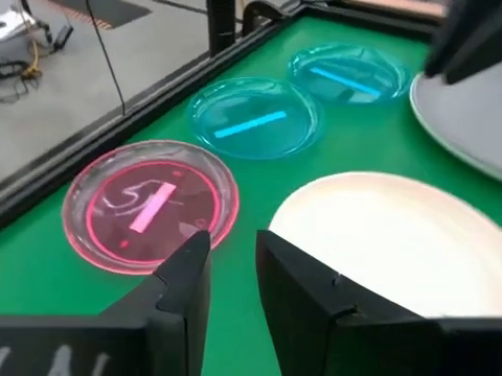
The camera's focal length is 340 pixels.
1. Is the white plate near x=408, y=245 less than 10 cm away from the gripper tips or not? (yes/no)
No
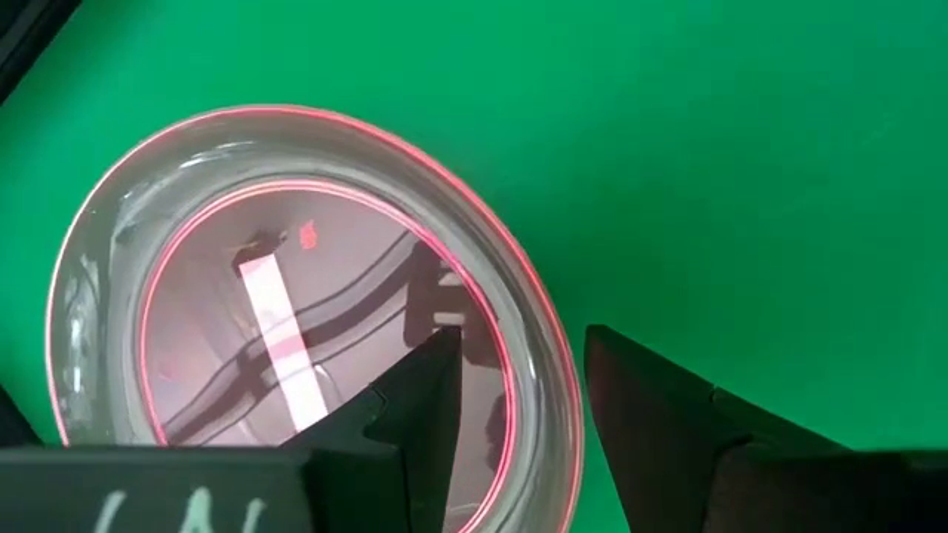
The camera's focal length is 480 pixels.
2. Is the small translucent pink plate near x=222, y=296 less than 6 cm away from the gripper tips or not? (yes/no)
No
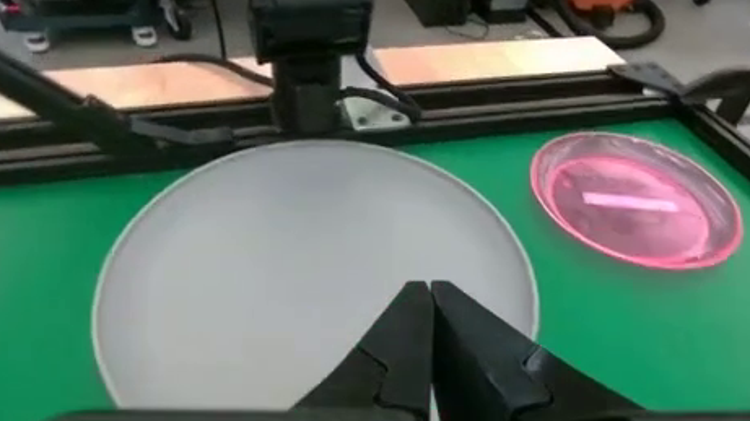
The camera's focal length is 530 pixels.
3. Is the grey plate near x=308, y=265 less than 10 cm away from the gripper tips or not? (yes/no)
No
